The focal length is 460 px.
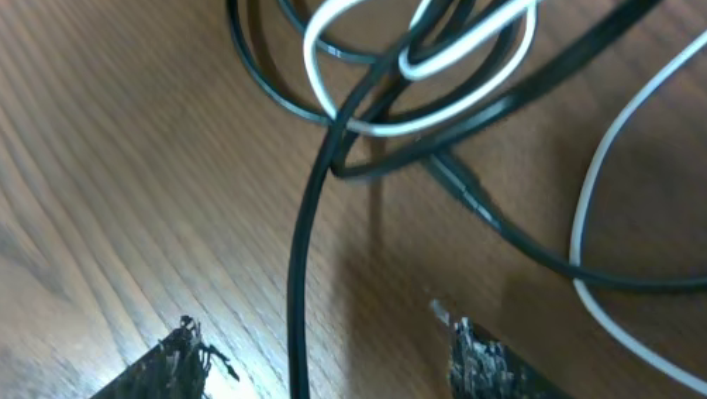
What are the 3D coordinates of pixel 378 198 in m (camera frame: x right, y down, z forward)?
(0.008, 0.000, 0.166)

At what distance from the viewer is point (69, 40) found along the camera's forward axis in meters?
0.183

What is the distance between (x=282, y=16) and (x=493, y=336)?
14.3 centimetres

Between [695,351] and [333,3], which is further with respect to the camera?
[333,3]

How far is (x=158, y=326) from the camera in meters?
0.158

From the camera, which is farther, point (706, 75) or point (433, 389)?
point (706, 75)

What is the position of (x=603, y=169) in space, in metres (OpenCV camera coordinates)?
(0.087, -0.010, 0.166)

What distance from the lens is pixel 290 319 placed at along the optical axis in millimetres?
157

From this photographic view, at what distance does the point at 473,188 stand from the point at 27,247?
169mm

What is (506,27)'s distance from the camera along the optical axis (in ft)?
0.586

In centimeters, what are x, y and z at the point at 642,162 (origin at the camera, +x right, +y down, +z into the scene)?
(10.0, -1.3, 16.6)

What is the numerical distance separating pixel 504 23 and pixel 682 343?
125mm

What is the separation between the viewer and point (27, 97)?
17.8cm

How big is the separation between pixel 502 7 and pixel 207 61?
0.116 metres

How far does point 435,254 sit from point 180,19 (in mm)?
139

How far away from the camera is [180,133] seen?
173mm

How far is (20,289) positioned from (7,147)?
0.059 meters

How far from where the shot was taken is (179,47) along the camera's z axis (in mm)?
181

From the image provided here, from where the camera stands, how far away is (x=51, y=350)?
0.514ft

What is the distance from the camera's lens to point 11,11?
187 mm
